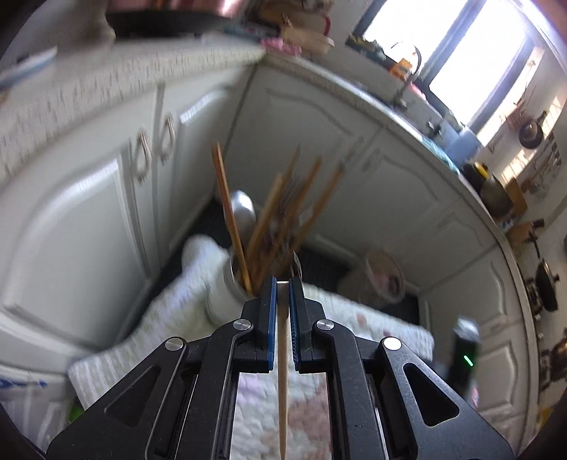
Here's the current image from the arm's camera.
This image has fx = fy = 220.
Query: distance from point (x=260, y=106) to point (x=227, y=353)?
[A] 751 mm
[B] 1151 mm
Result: [A]
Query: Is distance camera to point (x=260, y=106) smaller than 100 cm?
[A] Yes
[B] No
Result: [A]
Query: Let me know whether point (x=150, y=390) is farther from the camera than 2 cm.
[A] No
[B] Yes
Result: [B]
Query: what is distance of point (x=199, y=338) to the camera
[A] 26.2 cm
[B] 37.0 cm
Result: [A]
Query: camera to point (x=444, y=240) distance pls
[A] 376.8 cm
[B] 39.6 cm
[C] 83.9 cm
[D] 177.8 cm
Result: [C]
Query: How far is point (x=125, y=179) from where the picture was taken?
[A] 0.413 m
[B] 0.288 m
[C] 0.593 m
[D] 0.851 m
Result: [B]
